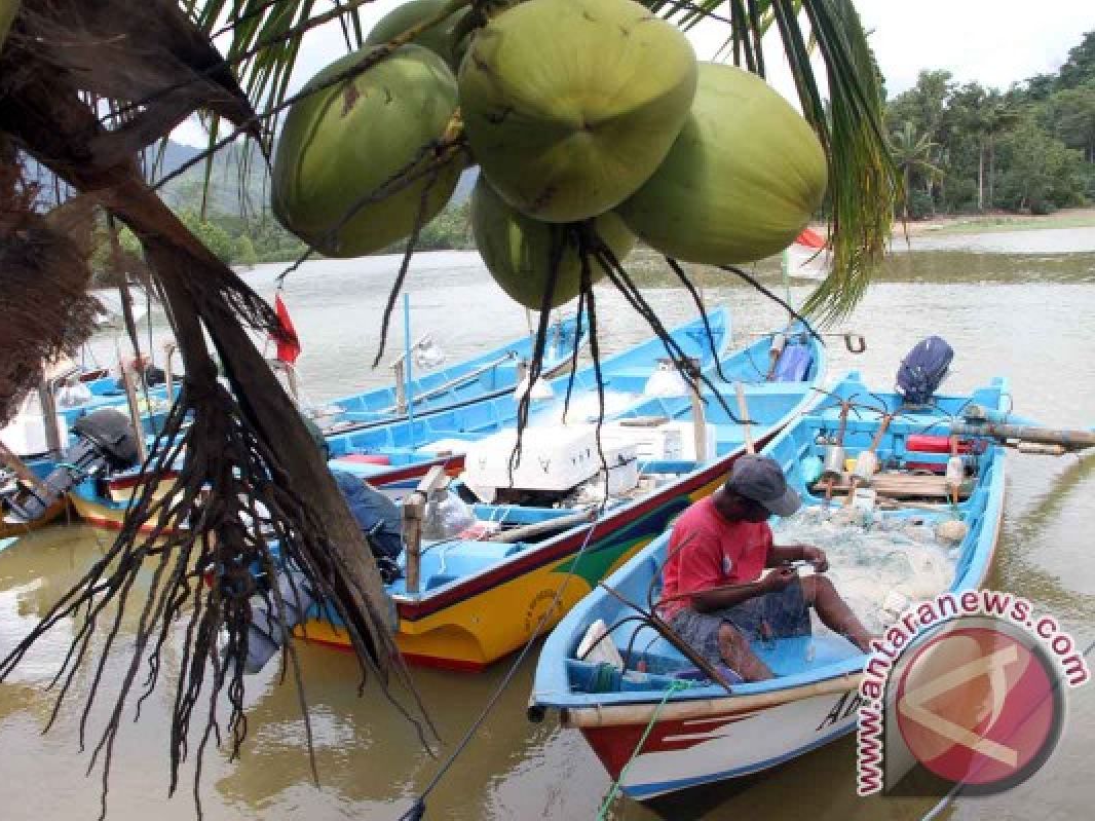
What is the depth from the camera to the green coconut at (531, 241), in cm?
80.8
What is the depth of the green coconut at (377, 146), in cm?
73.5
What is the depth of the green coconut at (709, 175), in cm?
71.2
